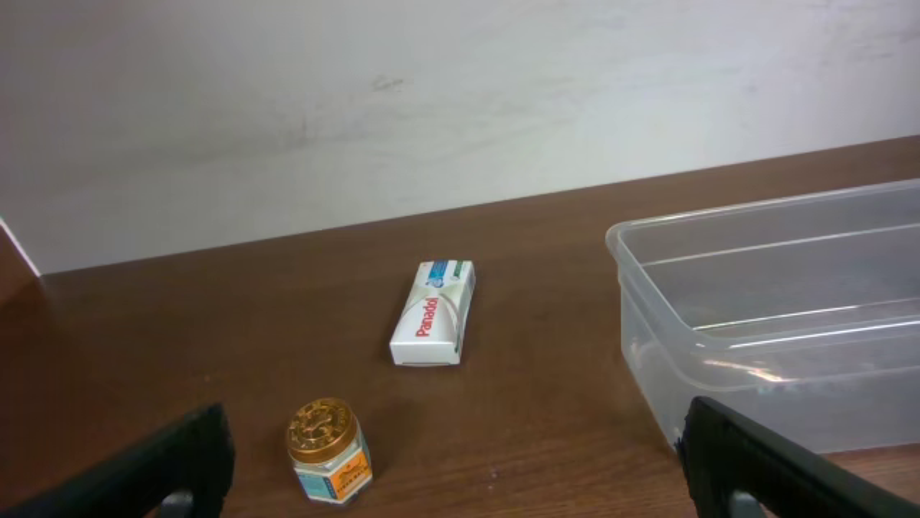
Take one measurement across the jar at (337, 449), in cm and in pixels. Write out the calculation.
Actual size ≈ 3.9 cm
Opposite edges: (294, 464), (364, 440)
Size in pixels = √((364 - 294)² + (464 - 440)²) = 74 px
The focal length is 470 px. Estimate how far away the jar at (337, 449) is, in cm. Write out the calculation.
Distance from the camera = focal length × actual size / size in pixels = 470 × 3.9 / 74 = 24.8 cm
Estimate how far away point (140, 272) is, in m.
0.59
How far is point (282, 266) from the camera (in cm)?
54.5
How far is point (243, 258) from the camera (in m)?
0.58
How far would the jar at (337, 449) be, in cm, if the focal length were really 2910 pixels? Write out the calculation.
Distance from the camera = focal length × actual size / size in pixels = 2910 × 3.9 / 74 = 153.4 cm
